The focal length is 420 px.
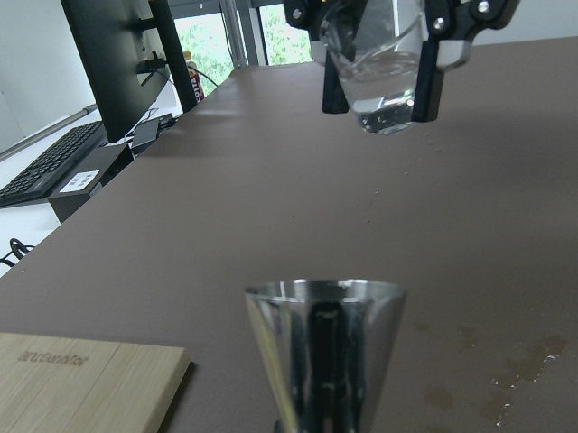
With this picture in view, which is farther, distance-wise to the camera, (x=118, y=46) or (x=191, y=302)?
(x=118, y=46)

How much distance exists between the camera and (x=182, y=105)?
99.9 cm

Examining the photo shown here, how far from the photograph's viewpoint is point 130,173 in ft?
2.381

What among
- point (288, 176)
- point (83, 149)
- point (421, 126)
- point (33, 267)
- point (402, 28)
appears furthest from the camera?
point (83, 149)

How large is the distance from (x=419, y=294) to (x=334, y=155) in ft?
1.071

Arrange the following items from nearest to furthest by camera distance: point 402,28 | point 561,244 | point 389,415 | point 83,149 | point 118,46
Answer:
point 402,28, point 389,415, point 561,244, point 118,46, point 83,149

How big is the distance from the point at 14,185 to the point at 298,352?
1.076 metres

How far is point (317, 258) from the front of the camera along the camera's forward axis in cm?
45.6

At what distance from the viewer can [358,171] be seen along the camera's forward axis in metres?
0.606

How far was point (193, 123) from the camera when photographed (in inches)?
35.37

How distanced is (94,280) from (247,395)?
255mm

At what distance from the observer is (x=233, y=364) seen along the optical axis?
0.355m

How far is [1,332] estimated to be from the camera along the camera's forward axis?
43.1 centimetres

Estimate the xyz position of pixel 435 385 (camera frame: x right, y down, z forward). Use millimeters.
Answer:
(108, 124, 311)

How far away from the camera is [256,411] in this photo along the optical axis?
31.6 centimetres

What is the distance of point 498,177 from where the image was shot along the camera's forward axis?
1.764ft

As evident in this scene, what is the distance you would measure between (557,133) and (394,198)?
0.938 feet

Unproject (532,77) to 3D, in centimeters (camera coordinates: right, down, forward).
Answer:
(47.5, -27.8, 81.9)

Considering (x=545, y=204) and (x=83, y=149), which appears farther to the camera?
(x=83, y=149)

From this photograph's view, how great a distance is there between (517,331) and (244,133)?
59.9cm

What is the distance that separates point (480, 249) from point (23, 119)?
2196mm

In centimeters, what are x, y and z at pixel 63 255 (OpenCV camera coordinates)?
(-29.0, 4.7, 53.9)

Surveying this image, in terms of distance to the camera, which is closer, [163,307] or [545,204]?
[163,307]
